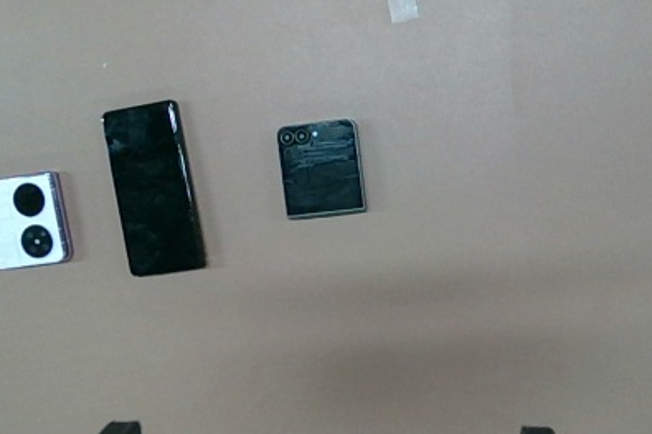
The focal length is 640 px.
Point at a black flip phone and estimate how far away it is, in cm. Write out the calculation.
Position in the image: (142, 134)
Edges: (139, 107), (169, 271)
Size in the image = √((169 - 139)² + (271 - 107)²) = 167 px
Real size ≈ 15.3 cm
Depth = focal length × real size / size in the image = 640 × 15.3 / 167 = 58.6 cm
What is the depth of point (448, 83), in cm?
56.0
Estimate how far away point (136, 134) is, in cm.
58.3
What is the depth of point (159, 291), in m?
0.610
